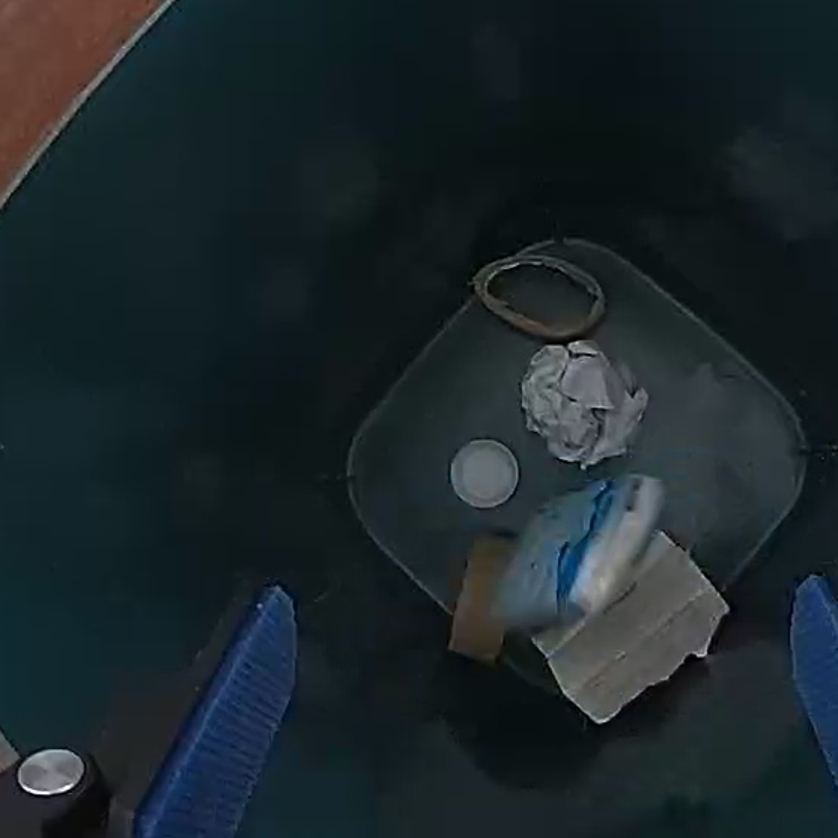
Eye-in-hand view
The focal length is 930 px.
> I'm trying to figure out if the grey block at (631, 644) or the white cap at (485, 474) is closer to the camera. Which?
grey block
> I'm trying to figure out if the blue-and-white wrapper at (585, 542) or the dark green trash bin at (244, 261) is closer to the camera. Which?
dark green trash bin
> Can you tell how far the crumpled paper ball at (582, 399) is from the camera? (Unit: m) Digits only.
0.398
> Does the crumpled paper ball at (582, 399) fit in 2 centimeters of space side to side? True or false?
False
